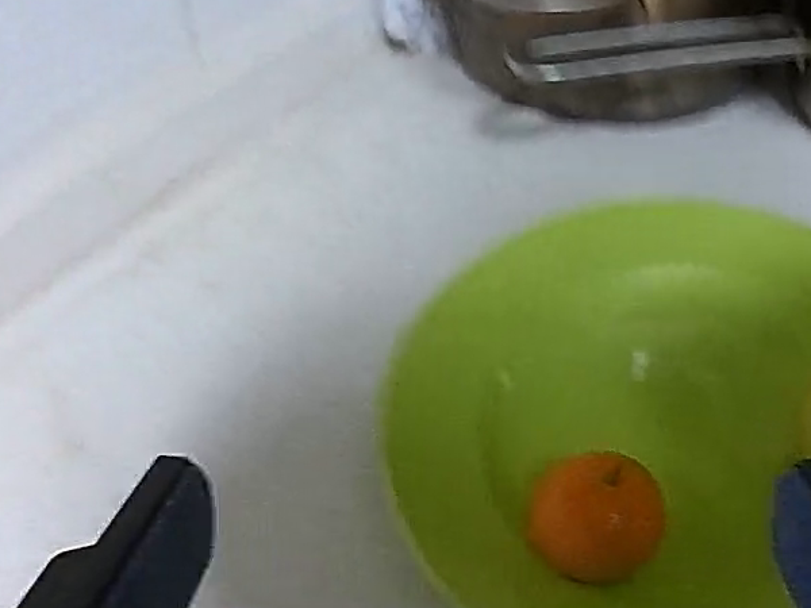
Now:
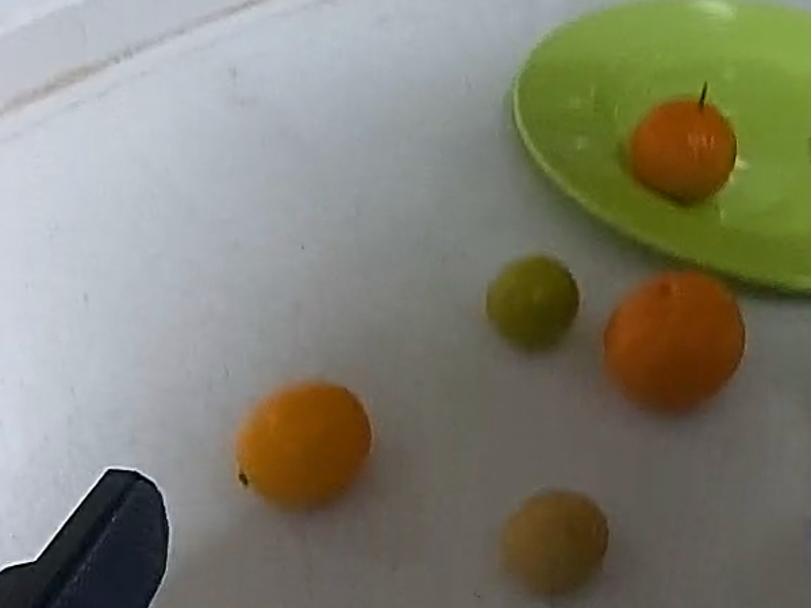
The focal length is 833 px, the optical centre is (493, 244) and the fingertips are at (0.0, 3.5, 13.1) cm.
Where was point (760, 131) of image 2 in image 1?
[688, 422]
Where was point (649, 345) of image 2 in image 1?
out of view
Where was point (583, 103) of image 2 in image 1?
[470, 424]
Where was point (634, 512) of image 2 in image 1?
out of view
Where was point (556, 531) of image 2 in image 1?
out of view
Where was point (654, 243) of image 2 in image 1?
out of view
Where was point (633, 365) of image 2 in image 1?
out of view
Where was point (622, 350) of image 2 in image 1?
out of view
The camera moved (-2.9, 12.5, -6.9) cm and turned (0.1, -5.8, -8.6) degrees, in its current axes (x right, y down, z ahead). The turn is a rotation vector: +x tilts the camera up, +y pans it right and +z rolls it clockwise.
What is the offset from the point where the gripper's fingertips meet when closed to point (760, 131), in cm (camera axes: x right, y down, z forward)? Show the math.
Match in image 1: (688, 422)
Lens distortion: small
With the camera's turn undone = (688, 422) rotated by (-0.1, 5.8, 8.6) degrees = (749, 463)
Disparity in y = 463 - 131 = 332 px
Pixels from centre = 463 - 244 = 219 px
Depth = (focal length · move down - pixels from centre · move ahead) / disparity = (833 · 12.5 - 219 · (-6.9)) / 332 = (10412.5 - (-1511.1)) / 332 = 11923.6 / 332 = 35.9 cm
Right of the camera ≈ 12.0 cm
Down from the camera ≈ -5.1 cm
From the fingertips = (right, down, depth) - fingertips = (12.0, -5.1, 35.9) - (0.0, 3.5, 13.1) = (12.0, -8.6, 22.8) cm
Between the fingers? no
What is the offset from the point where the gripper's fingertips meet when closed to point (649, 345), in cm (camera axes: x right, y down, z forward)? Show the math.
Match in image 1: out of view, so can't triangulate
Depth by eye ≈ 22.9 cm
Right of the camera = (x - centre x) · depth / focal length = (649 - 493) · 22.9 / 833 = 4.3 cm
Down from the camera = (y - centre y) · depth / focal length = (345 - 244) · 22.9 / 833 = 2.8 cm
From the fingertips = (right, down, depth) - fingertips = (4.3, 2.8, 22.9) - (0.0, 3.5, 13.1) = (4.3, -0.7, 9.8) cm
Between the fingers? no
